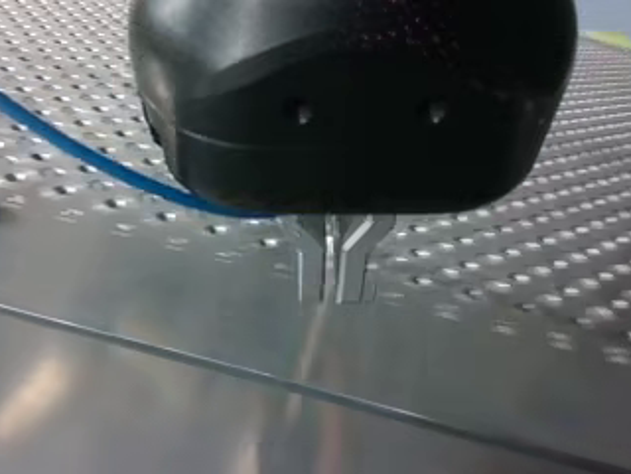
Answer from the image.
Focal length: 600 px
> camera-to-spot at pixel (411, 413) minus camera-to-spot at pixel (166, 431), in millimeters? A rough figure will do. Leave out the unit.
25
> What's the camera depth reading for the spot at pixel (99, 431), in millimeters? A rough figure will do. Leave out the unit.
143
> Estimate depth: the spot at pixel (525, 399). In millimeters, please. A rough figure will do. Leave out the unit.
189
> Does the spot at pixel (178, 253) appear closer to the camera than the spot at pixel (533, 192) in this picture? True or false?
True
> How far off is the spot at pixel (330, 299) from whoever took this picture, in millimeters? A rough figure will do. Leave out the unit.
209
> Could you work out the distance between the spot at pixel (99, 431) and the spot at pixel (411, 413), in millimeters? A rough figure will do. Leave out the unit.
85
